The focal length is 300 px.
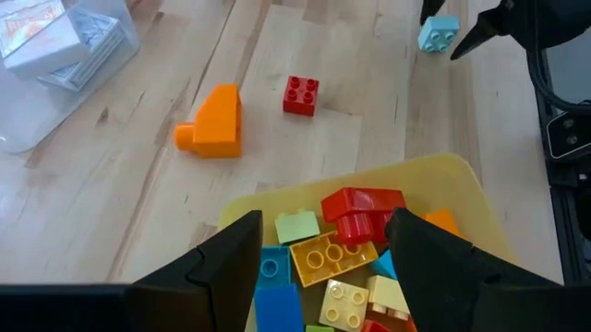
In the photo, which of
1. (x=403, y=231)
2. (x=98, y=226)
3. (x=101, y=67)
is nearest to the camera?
(x=403, y=231)

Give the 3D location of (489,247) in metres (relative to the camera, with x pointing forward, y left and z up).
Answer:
(0.213, -0.138, -0.057)

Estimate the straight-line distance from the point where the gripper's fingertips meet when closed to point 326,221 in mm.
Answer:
124

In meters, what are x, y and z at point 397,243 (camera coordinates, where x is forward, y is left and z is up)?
(0.096, -0.032, -0.024)

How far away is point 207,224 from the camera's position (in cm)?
26.2

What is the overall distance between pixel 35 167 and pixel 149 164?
10.5cm

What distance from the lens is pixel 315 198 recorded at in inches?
9.10

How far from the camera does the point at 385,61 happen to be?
13.44 inches

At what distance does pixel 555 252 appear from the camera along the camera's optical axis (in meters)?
0.262

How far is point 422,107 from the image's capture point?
1.043 ft

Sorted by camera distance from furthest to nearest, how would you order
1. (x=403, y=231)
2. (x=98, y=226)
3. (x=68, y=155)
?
(x=68, y=155)
(x=98, y=226)
(x=403, y=231)

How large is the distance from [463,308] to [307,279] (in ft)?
0.540

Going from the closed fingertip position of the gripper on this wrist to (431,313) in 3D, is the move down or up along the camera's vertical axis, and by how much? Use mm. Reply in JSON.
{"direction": "down", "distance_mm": 18}

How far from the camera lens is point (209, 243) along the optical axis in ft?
0.255

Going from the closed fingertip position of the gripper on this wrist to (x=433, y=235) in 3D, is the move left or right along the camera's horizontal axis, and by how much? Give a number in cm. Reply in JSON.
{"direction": "right", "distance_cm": 2.7}

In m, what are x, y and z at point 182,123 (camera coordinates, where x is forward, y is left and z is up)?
(0.300, 0.116, 0.046)

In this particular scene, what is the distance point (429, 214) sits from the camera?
0.238 m

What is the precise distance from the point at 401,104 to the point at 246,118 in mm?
164

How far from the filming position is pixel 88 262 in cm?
24.7

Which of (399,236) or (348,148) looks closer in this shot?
(399,236)

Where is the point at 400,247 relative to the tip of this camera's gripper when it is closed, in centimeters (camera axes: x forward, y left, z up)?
(-1.6, -2.2, -0.6)

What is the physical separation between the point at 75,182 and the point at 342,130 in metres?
0.257

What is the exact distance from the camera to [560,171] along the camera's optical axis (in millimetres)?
282

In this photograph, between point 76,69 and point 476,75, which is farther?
point 476,75

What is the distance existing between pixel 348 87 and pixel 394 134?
7.2 centimetres

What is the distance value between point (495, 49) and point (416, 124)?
156mm

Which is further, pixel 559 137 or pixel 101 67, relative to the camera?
pixel 101 67
